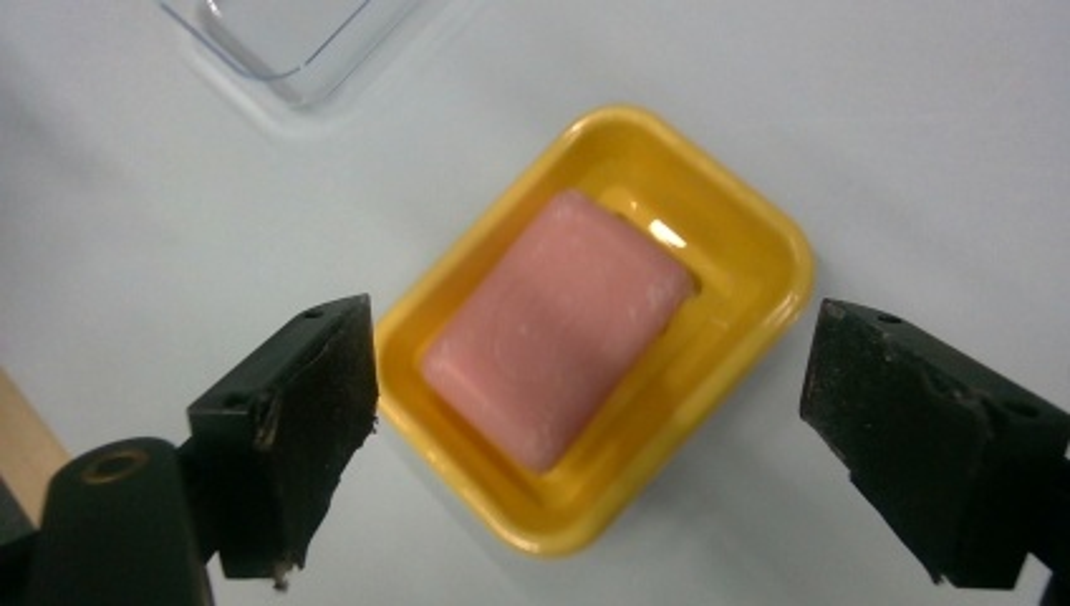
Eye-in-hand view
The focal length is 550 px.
Q: Could a parallel gripper set to 0.09 metres close around the pink soap bar @ x=556, y=332?
A: Yep
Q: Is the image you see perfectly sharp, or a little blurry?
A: The image is a little blurry.
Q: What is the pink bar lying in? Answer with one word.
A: Dish
Q: how wide would u say the yellow dish @ x=745, y=258 is
Report lengths in m.
A: 0.126 metres
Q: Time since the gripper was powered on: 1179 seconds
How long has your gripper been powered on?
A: My gripper has been powered on for 1179 seconds.
Q: Depth of the yellow dish @ x=745, y=258 from the viewer? Report lengths in m.
A: 0.179 metres
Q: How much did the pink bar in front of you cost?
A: I can't tell the pink bar's price from a photo.
